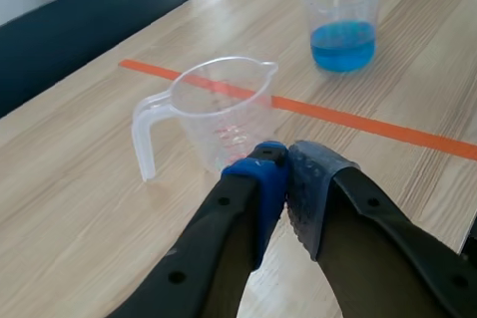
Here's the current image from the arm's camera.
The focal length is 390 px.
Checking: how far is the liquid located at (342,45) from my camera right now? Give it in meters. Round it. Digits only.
0.44
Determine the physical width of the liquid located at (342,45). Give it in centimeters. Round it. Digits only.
7
